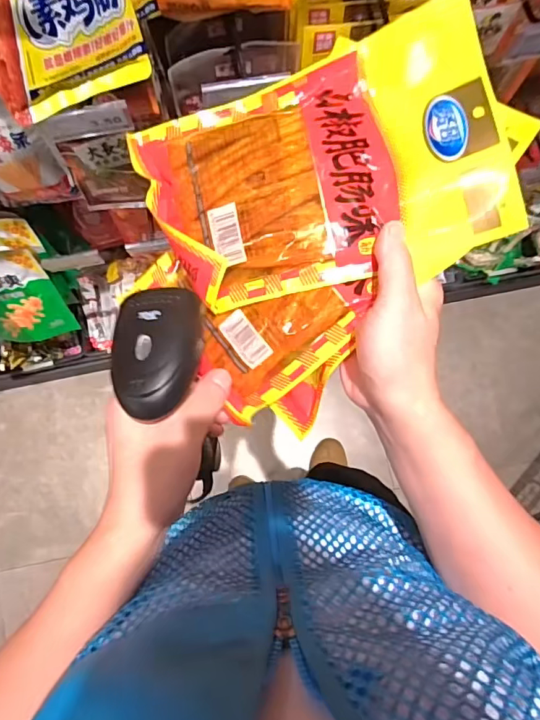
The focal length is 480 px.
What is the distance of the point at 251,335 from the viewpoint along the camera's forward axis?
35.7 cm

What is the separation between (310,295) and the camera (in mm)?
350

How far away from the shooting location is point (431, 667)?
0.678ft

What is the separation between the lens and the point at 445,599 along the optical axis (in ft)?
0.89

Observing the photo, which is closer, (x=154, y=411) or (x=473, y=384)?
(x=154, y=411)

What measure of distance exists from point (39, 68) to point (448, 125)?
0.41 metres

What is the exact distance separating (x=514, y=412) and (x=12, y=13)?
60.45 inches

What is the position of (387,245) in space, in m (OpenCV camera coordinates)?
(0.078, -0.075, 0.333)

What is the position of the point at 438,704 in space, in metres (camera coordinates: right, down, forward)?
(0.067, 0.138, 0.188)

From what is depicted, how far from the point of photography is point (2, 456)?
1452 mm

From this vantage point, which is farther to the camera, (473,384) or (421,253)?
(473,384)

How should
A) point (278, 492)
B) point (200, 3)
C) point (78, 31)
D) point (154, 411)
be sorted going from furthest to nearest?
point (200, 3)
point (78, 31)
point (278, 492)
point (154, 411)

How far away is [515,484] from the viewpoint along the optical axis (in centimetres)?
150.7

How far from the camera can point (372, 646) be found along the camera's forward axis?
0.739 feet

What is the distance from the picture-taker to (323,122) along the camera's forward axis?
356 mm

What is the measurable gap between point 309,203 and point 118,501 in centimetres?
24.5

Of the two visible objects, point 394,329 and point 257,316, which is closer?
point 394,329

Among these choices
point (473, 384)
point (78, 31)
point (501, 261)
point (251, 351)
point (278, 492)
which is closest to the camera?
point (251, 351)

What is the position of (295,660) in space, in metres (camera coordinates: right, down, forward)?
(0.013, 0.150, 0.234)

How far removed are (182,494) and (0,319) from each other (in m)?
0.92

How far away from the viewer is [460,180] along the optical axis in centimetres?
33.2

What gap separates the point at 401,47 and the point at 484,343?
52.41 inches

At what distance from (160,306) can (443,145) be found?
0.718 ft
